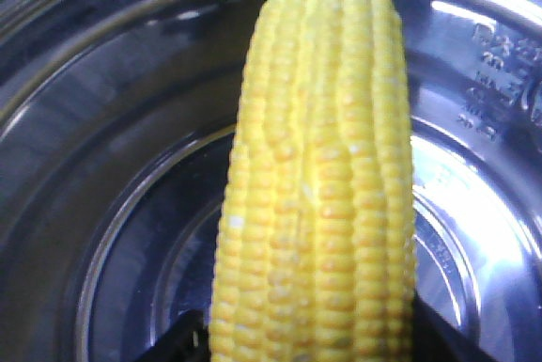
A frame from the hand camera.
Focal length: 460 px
- Would a 190 millimetres advance of the TCP along its approach vector fall short of the pot located at (114, 188)?
- No.
- Does the extended centerline of the gripper come within 40 millimetres of the pot located at (114, 188)?
- No.
- left/right + up/down from the gripper axis to the corn located at (315, 216)
Reply in plain English.
- It needs 1 millimetre right and 39 millimetres up.
